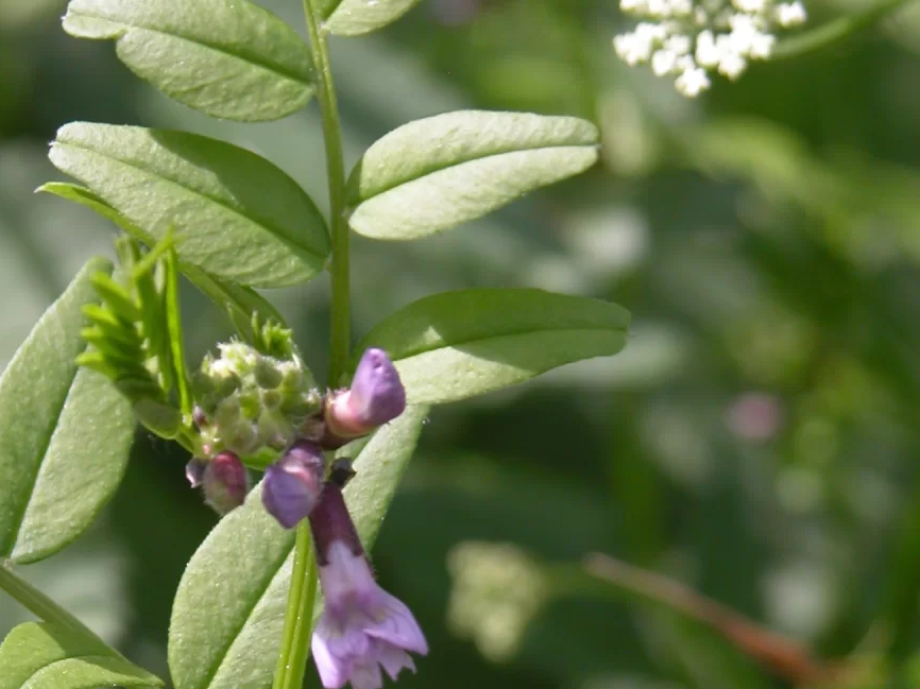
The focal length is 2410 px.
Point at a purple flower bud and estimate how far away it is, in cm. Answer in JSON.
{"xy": [365, 399], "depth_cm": 15.5}
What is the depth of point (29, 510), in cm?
18.2
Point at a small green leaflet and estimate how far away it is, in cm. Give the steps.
Position in the image: (52, 435)
Endpoints: (32, 561), (90, 260)
Span in pixels = sqrt((90 - 32)^2 + (561 - 260)^2) = 307 px
Physical span ≈ 2.3 cm
Depth = focal length * physical span / span in pixels = 2410 * 2.3 / 307 = 18.1 cm
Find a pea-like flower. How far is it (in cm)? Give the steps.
Position in the image: (355, 609)
Endpoints: (325, 486), (378, 688)
Span in pixels = sqrt((378 - 325)^2 + (688 - 486)^2) = 209 px
Physical span ≈ 1.4 cm
Depth = focal length * physical span / span in pixels = 2410 * 1.4 / 209 = 16.1 cm
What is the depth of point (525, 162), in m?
0.170
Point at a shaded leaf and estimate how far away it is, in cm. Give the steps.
Position in the image: (259, 584)
Endpoints: (175, 688), (410, 410)
Span in pixels = sqrt((410 - 175)^2 + (688 - 410)^2) = 364 px
Physical span ≈ 2.7 cm
Depth = focal length * physical span / span in pixels = 2410 * 2.7 / 364 = 17.9 cm
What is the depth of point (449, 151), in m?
0.174
